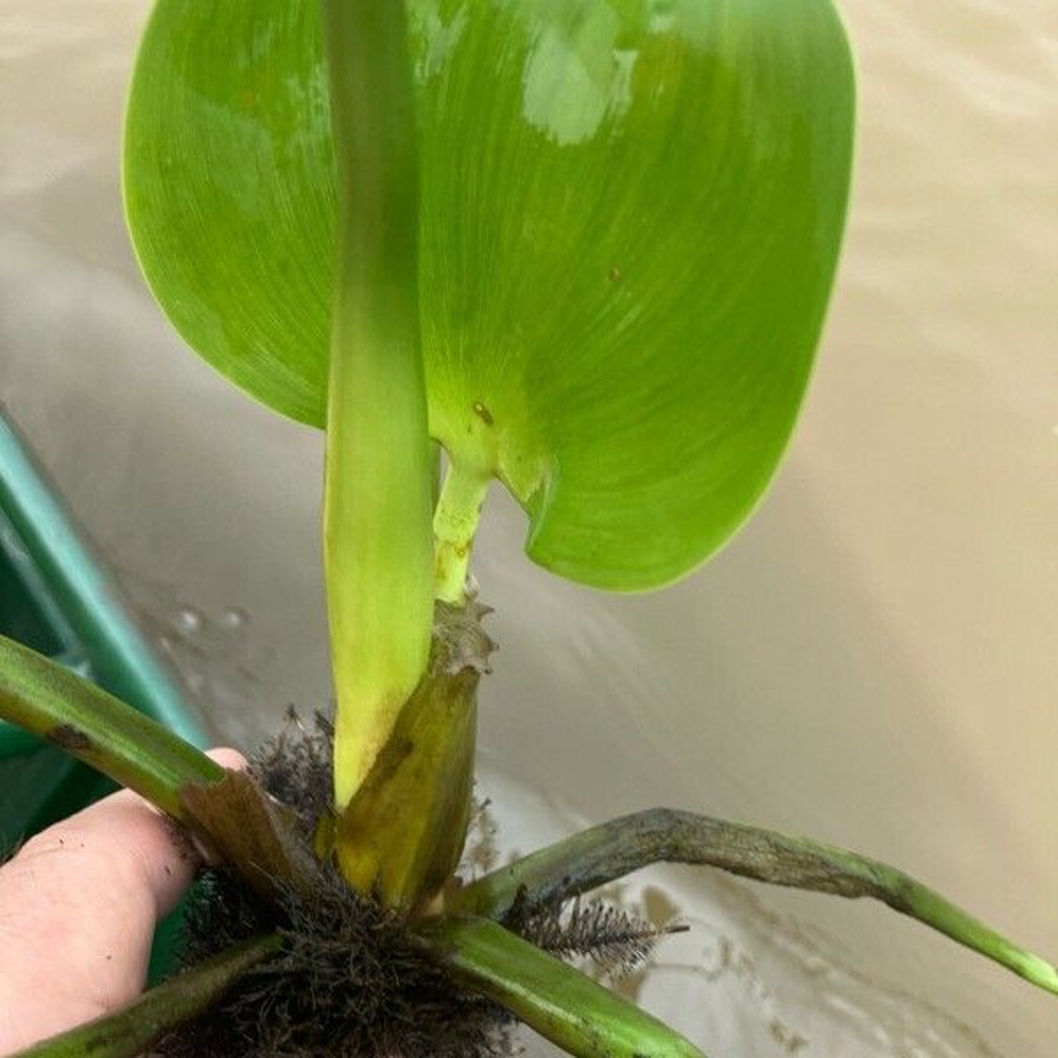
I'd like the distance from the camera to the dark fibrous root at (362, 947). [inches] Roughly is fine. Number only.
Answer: 17
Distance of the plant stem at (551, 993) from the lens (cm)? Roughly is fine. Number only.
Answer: 41
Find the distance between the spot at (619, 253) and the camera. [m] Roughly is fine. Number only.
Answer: 0.39
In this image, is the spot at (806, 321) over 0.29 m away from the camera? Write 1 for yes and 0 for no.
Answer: 1
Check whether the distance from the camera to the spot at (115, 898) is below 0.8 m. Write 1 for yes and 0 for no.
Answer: 1
